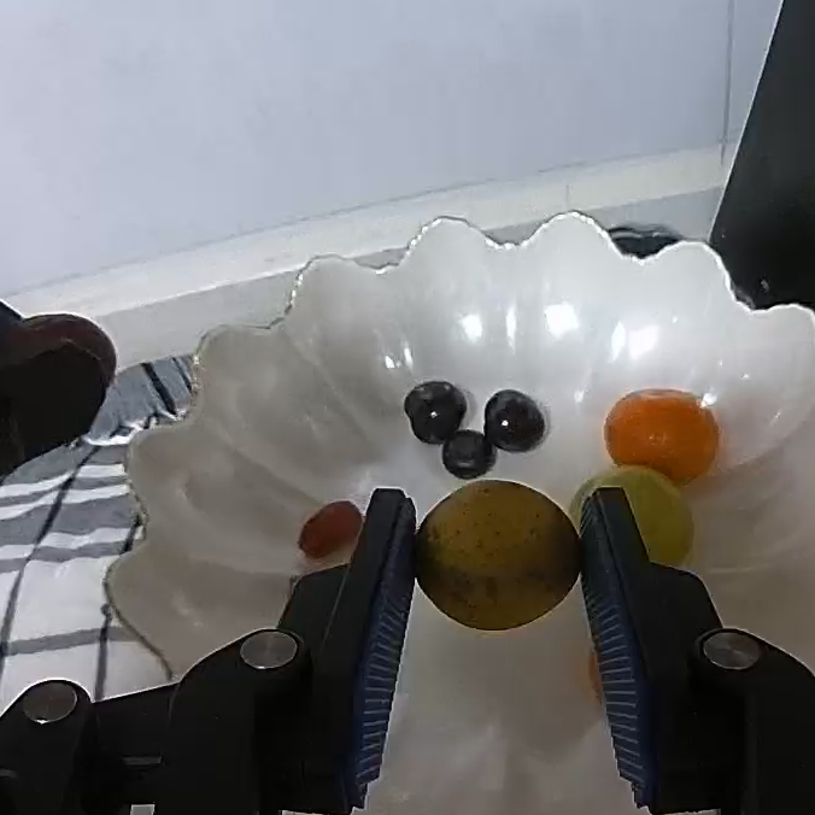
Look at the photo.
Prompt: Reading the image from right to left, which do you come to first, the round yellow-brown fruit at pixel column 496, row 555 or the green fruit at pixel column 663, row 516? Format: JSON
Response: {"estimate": "the green fruit"}

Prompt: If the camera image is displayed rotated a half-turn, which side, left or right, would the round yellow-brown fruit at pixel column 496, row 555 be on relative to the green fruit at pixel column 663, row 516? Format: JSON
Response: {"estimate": "right"}

